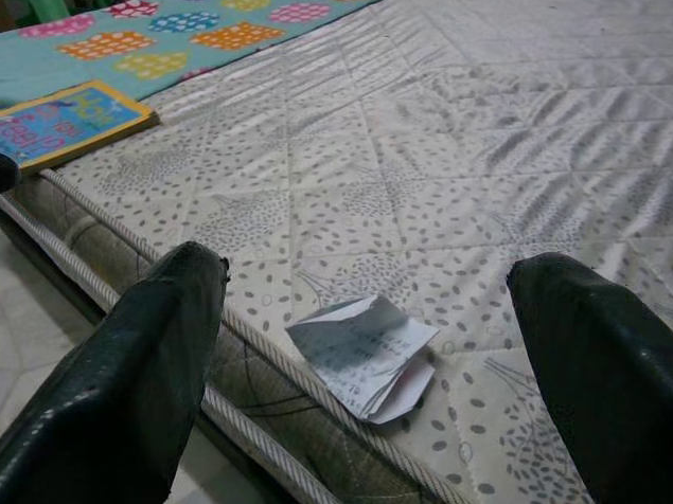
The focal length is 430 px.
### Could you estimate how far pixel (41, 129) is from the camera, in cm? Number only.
54

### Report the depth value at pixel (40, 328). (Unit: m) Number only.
0.84

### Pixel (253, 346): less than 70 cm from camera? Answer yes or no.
Yes

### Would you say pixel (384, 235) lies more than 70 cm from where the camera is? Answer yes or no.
No

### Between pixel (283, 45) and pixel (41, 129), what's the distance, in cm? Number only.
41

